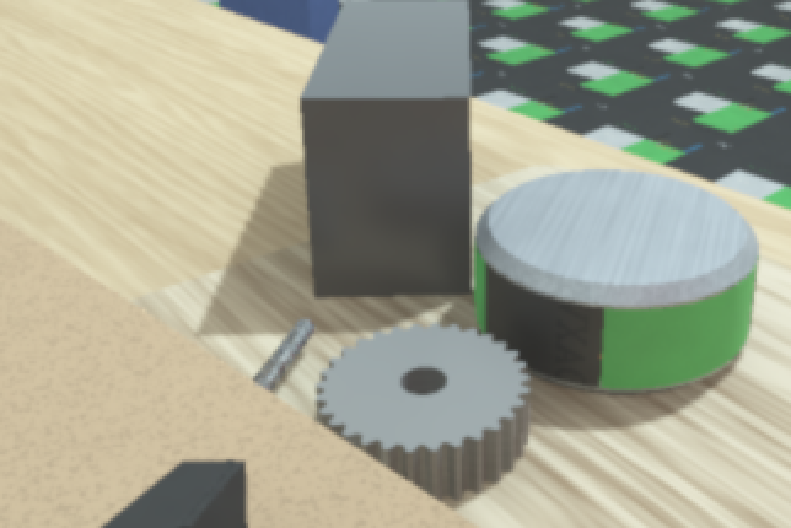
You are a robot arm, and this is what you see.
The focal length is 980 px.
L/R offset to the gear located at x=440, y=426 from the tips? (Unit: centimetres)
2.1 cm left

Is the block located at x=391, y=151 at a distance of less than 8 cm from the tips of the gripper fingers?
no

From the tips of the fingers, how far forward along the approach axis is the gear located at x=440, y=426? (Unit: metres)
~0.087 m

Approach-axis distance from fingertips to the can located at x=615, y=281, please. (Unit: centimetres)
~11.4 cm

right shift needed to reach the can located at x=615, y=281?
yes

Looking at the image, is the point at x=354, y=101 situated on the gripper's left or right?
left

